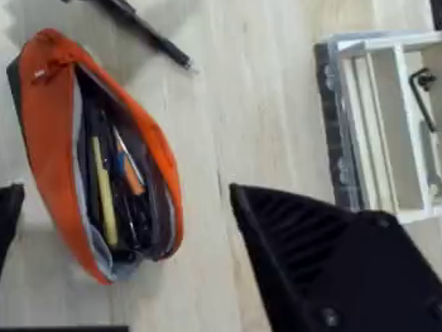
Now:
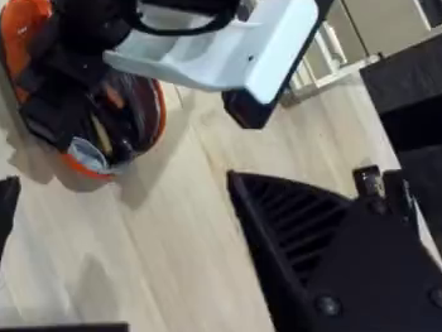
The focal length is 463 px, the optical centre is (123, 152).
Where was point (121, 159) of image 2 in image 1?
[128, 260]
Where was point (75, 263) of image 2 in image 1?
out of view
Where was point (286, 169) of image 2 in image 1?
hidden
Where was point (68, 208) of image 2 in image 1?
[48, 296]
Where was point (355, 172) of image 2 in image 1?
hidden
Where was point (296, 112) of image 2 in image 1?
hidden
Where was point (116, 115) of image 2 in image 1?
[131, 203]
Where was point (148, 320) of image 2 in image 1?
out of view
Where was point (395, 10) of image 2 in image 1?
out of view
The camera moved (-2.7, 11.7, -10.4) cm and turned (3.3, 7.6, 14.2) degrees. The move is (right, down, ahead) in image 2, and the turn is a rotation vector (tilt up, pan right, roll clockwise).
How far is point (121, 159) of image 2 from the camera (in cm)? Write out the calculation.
Same point in image 1: (128, 260)
Lens distortion: small
Corrected for the turn = (128, 260) rotated by (-3.3, -7.6, -14.2) degrees = (97, 292)
Parallax in y = 292 - 159 = 133 px
Pixels from centre = 292 - 152 = 140 px
Depth = (focal length · move down - pixels from centre · move ahead) / parallax = (463 · 11.7 - 140 · (-10.4)) / 133 = (5417.1 - (-1456)) / 133 = 6873.1 / 133 = 51.7 cm
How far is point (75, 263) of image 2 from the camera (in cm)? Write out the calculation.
Same point in image 1: out of view, so can't triangulate
Estimated depth ≈ 51.1 cm
